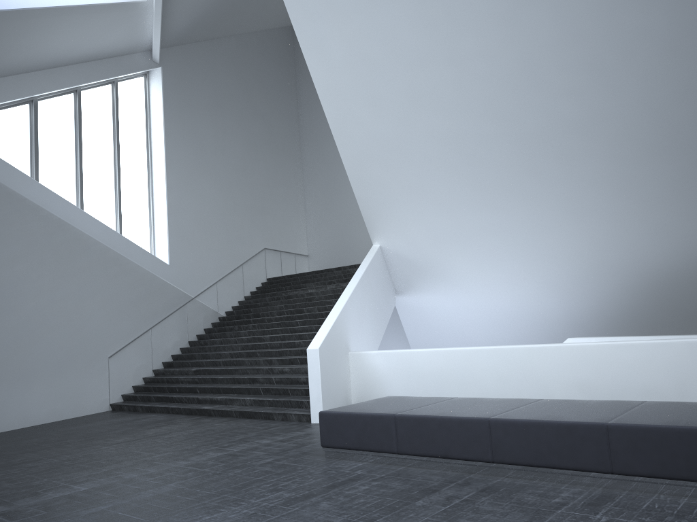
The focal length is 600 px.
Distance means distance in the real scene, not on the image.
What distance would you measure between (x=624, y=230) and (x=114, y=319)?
1173cm

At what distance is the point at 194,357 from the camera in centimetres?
1610

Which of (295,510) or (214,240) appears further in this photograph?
(214,240)

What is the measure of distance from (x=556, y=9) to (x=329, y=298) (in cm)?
1022

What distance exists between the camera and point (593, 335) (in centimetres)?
1425

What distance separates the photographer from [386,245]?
15925 mm

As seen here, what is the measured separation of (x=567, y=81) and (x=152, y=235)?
12.2m

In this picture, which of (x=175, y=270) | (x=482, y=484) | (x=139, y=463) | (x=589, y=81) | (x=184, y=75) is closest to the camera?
(x=482, y=484)

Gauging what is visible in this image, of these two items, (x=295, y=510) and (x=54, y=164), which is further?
(x=54, y=164)

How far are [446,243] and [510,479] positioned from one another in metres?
9.00

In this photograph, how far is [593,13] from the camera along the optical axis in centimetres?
832

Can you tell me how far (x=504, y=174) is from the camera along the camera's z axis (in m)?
11.6

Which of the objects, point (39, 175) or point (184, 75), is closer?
point (39, 175)

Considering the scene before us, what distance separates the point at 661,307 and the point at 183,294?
40.4 ft

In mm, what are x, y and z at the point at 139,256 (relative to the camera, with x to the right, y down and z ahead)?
(-5543, -118, 16038)

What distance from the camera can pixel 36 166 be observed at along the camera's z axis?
14.0 meters

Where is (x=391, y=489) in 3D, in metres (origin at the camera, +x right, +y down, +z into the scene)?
(0.41, 2.19, 5.78)

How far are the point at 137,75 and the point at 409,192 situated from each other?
927 centimetres

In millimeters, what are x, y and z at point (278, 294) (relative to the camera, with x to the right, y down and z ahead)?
(-2255, 1079, 19323)

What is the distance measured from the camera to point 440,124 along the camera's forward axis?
37.6ft

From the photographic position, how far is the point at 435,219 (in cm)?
1389

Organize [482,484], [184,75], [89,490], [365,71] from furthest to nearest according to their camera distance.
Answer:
[184,75] → [365,71] → [89,490] → [482,484]

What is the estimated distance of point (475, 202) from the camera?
12719mm
